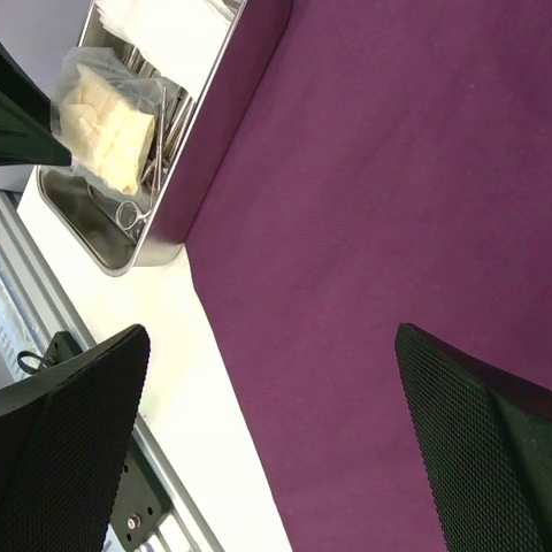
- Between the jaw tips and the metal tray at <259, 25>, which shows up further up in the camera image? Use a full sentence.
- The metal tray at <259, 25> is further up in the camera image.
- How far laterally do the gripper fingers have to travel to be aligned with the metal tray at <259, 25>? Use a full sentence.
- The TCP must translate sideways to align with the metal tray at <259, 25>, by 0.9 centimeters to the left.
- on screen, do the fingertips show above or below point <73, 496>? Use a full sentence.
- In the picture, the fingertips are above point <73, 496>.
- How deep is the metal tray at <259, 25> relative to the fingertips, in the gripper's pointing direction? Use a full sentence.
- To be level with the metal tray at <259, 25>, the gripper must still advance 20.4 centimeters.
